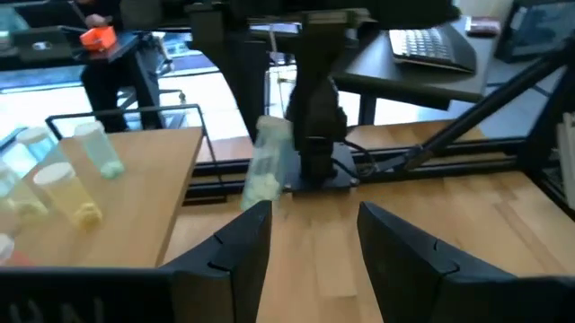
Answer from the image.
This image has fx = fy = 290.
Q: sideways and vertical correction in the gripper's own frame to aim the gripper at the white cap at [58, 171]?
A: left 20.2 centimeters, down 3.2 centimeters
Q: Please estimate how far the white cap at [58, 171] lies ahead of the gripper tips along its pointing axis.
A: 12.5 centimeters
